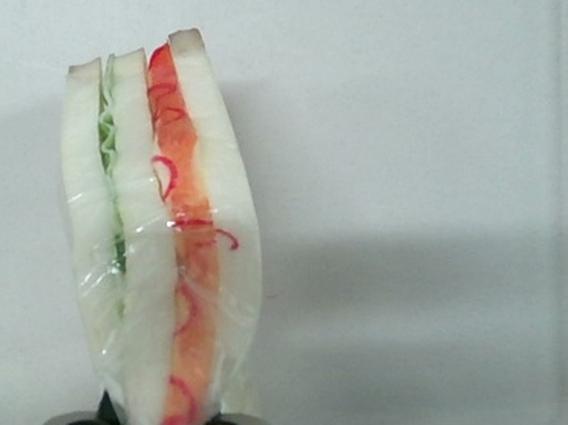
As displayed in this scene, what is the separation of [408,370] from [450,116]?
11.8 cm

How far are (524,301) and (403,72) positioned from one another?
0.12m

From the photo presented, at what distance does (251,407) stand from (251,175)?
0.10 m

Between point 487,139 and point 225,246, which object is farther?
point 487,139

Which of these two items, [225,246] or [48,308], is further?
[48,308]

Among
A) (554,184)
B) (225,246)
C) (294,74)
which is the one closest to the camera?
(225,246)

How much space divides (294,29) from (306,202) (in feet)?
0.25

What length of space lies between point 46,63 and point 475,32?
0.19 metres

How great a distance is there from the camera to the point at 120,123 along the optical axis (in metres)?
0.16

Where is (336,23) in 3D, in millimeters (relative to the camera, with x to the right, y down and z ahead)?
(22, -83, 262)

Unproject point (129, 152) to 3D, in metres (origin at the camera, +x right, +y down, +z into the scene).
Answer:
(-0.041, -0.016, 0.154)

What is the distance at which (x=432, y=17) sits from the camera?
267 millimetres

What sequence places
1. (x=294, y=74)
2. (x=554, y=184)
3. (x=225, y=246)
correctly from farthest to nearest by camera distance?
(x=554, y=184) → (x=294, y=74) → (x=225, y=246)

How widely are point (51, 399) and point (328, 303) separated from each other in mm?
137

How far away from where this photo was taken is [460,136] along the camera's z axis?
0.28 m

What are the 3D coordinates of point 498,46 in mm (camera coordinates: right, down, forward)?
(93, -73, 272)

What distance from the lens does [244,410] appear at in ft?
0.87

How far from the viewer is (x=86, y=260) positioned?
141 millimetres

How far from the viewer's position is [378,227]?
27.6cm

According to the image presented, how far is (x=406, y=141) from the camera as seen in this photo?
10.72 inches

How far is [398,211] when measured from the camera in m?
0.28

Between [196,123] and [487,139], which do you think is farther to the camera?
[487,139]

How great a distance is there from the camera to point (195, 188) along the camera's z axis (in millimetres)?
149
